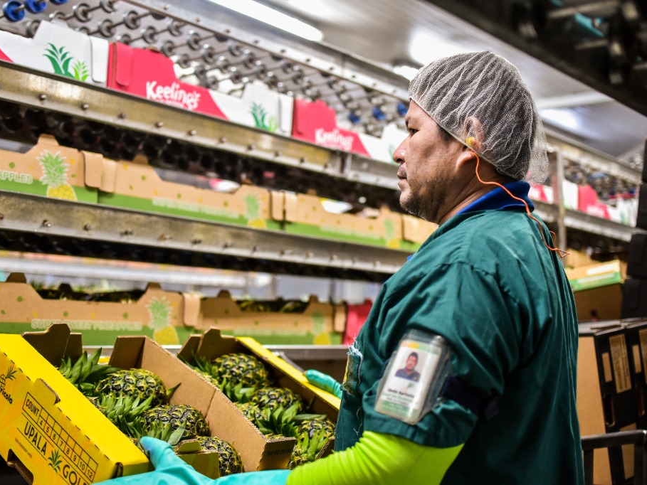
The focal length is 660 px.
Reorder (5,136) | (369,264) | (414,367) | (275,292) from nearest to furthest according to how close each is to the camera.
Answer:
(414,367), (5,136), (369,264), (275,292)

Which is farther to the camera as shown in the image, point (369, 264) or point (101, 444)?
point (369, 264)

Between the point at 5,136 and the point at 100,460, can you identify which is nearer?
the point at 100,460

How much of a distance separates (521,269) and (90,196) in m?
1.85

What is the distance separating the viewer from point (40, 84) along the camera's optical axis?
7.98 feet

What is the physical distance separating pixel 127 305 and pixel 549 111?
7118 mm

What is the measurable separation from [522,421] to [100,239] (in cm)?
183

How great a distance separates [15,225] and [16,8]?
90cm

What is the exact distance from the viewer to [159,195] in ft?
9.15

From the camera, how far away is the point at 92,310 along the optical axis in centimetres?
256

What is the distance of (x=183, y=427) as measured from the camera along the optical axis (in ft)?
5.78

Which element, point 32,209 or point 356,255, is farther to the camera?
point 356,255

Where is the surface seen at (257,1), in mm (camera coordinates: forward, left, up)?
(5733, 574, 2090)

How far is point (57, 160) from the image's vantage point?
2.49 meters

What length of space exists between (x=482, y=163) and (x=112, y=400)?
1.16 m

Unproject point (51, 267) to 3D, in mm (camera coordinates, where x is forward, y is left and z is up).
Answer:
(7426, 3065, -285)

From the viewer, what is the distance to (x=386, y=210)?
3762mm

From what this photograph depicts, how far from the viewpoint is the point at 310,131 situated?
3.38m

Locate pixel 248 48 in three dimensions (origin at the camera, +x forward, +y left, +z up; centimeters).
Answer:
(402, 46, 118)

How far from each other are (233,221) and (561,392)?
1936 mm

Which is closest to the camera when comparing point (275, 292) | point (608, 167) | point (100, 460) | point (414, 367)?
point (414, 367)

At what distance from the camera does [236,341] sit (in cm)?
244

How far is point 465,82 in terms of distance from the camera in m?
1.50
